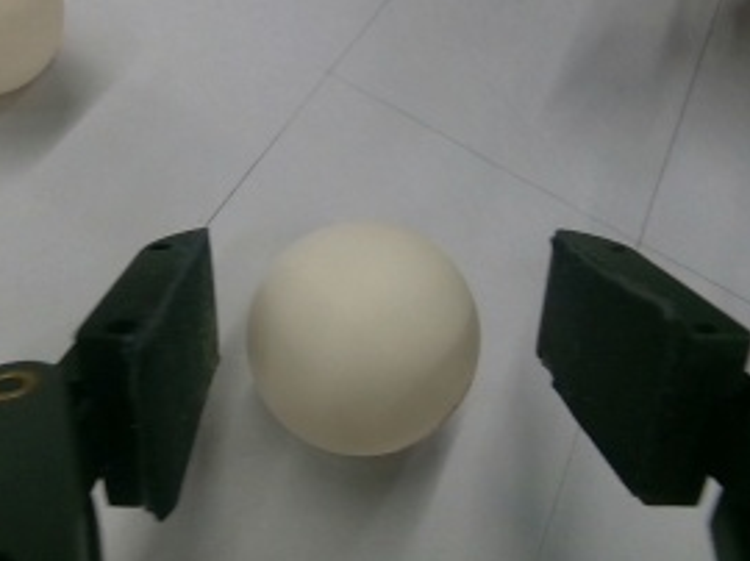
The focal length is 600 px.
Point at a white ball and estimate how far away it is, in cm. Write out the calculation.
Location: (365, 337)
Endpoints: (248, 338), (479, 338)
Size in pixels = 479 - 248 = 231 px
Physical size ≈ 3.7 cm
Depth = focal length × physical size / size in pixels = 600 × 3.7 / 231 = 9.6 cm
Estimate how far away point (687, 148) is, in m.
0.174
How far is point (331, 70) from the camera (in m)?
0.160
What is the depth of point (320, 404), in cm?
9.3
